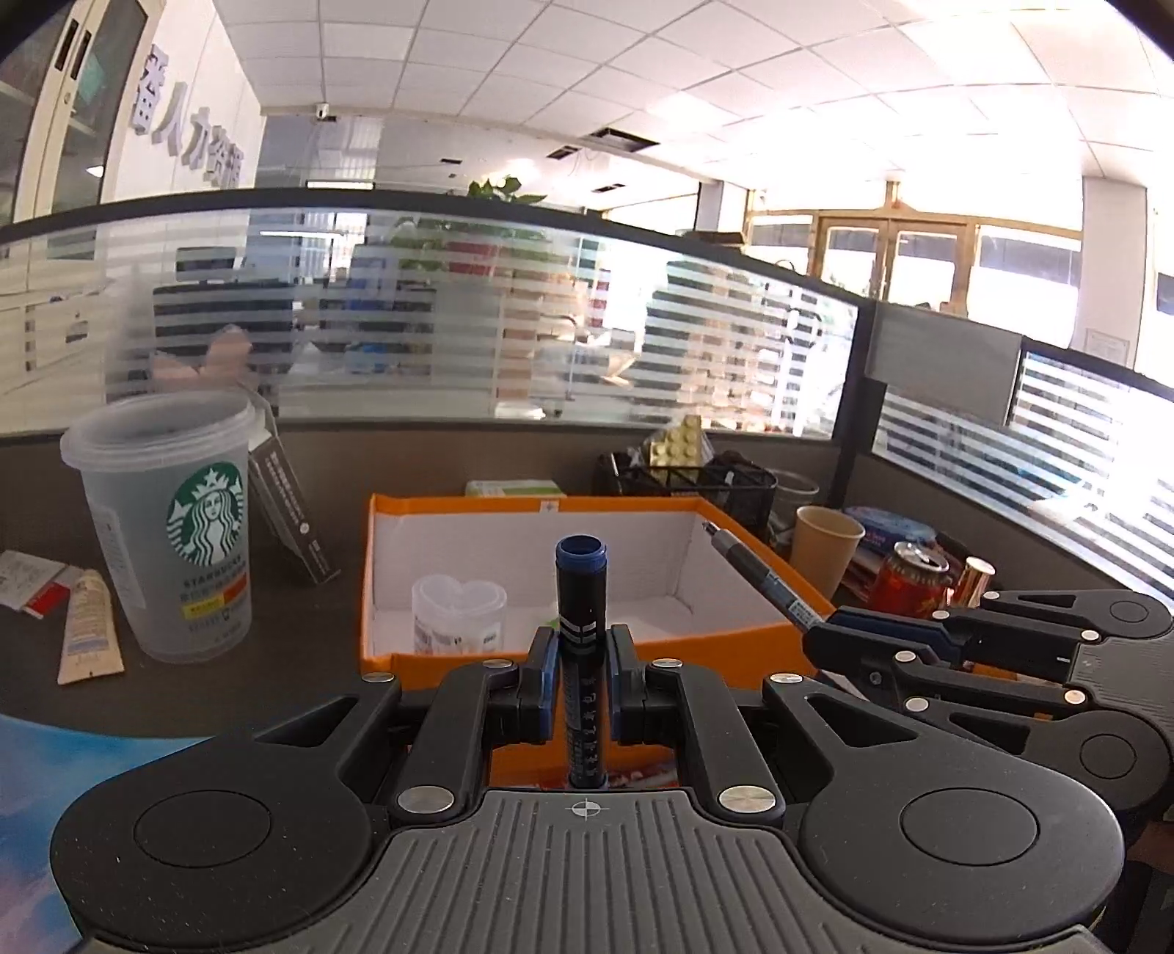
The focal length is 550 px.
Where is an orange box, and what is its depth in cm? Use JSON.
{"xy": [682, 601], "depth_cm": 51.7}
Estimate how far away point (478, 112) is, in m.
3.727
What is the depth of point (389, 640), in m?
0.400
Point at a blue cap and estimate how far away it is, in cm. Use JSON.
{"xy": [580, 555], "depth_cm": 12.1}
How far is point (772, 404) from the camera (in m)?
0.685
